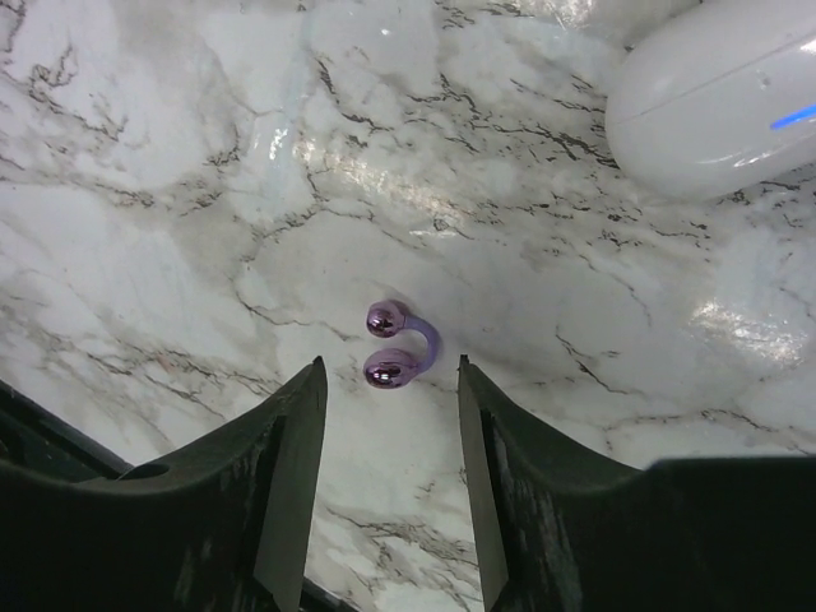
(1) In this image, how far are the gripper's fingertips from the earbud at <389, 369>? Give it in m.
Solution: I estimate 0.02 meters.
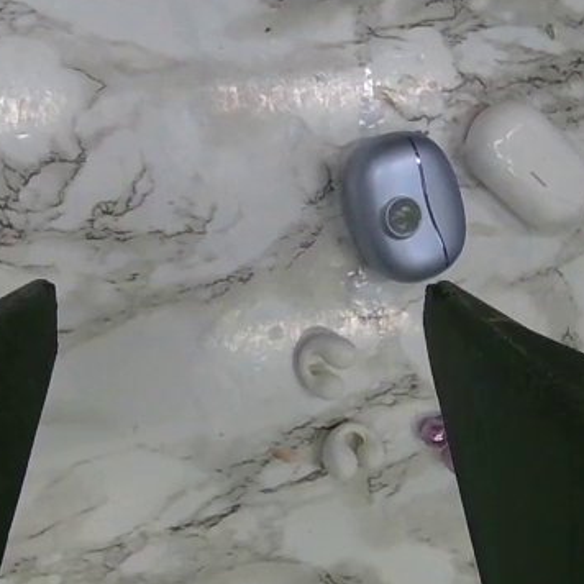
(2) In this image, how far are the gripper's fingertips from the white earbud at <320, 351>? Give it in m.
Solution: I estimate 0.13 meters.
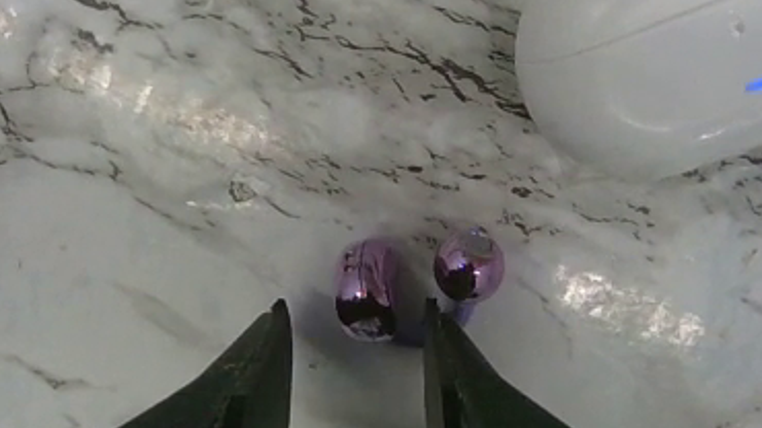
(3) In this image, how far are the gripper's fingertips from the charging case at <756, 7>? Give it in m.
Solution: I estimate 0.08 meters.
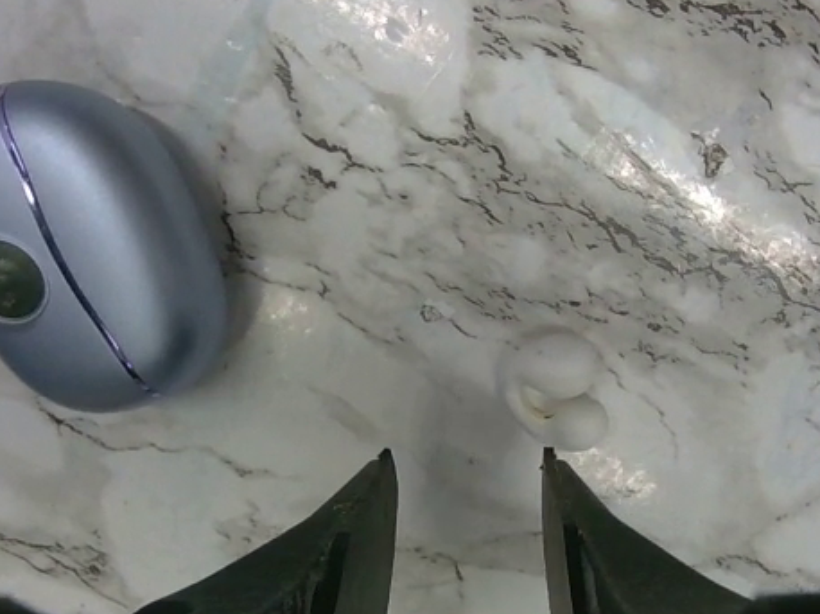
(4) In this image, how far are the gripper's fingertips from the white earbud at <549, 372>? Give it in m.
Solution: I estimate 0.03 meters.
